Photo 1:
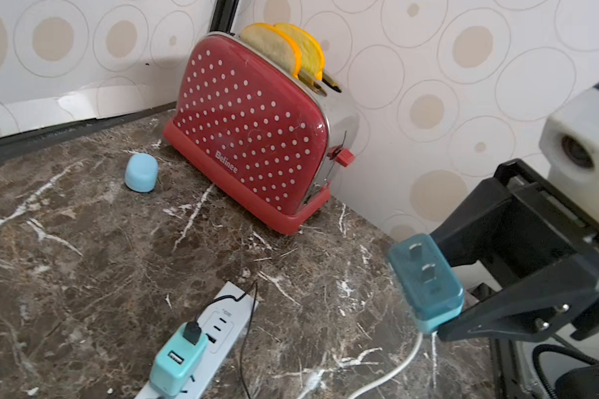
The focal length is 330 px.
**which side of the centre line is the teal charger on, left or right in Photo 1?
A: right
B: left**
B: left

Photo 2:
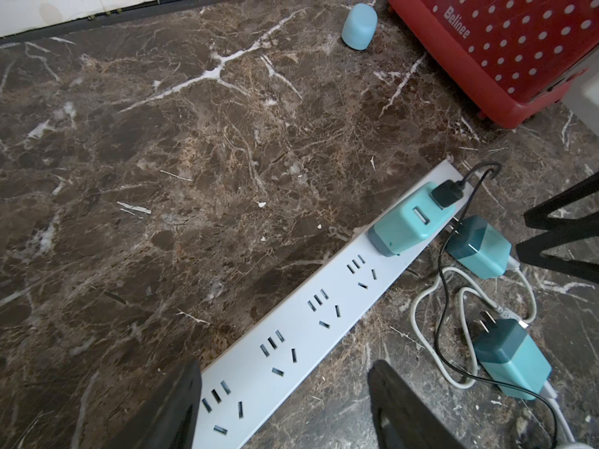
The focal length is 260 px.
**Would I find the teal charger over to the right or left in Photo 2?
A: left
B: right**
B: right

